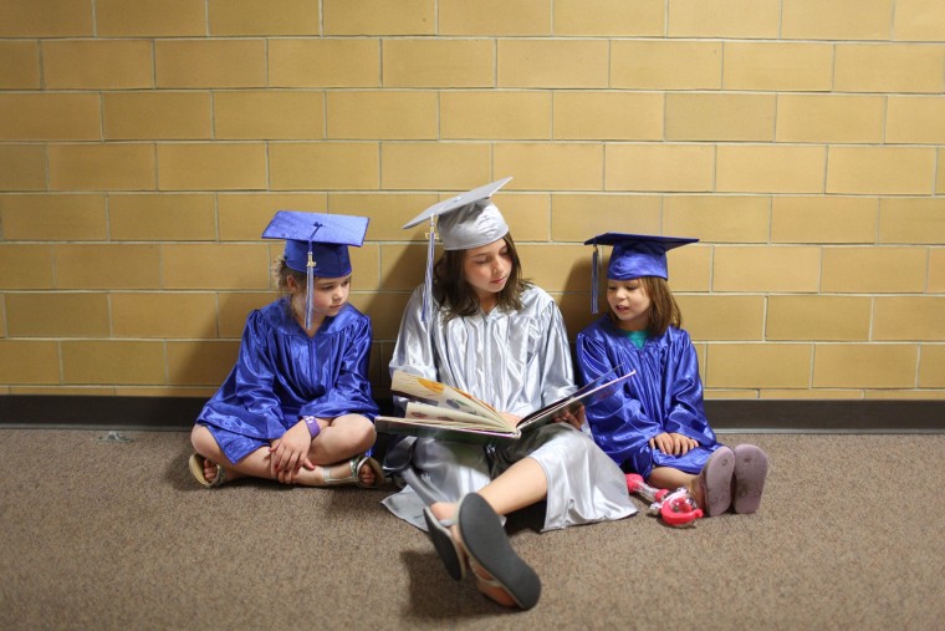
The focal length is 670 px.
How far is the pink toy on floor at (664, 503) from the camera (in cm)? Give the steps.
Endpoints: (628, 492), (703, 515)
Physical span: about 21.6 cm
Span in the image = sqrt((703 - 628)^2 + (515 - 492)^2) = 78 px
Distance = focal length * physical span / span in the image = 670 * 21.6 / 78 = 185.5 cm
